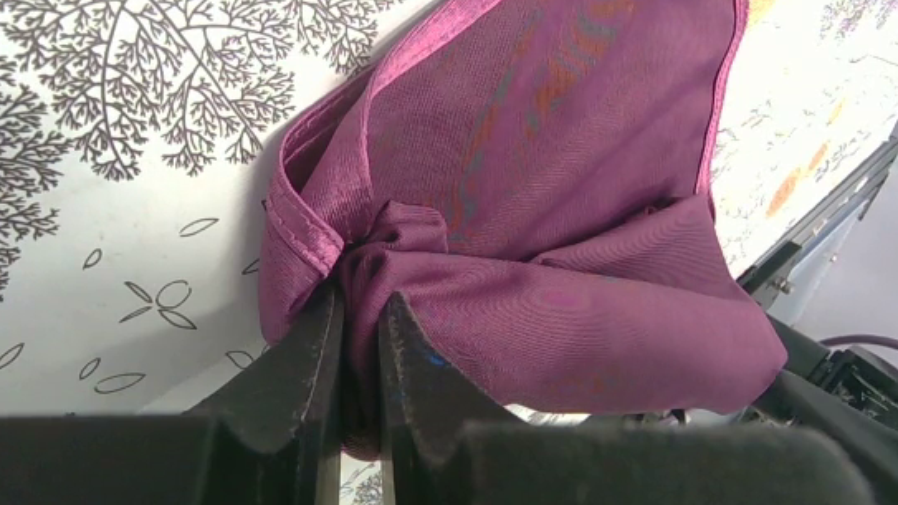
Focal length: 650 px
The distance from the camera to the cloth located at (x=508, y=176) is 17.8 cm.
The left/right displacement of the cloth located at (x=508, y=176) relative to the tool tip is 4.0 cm to the right.
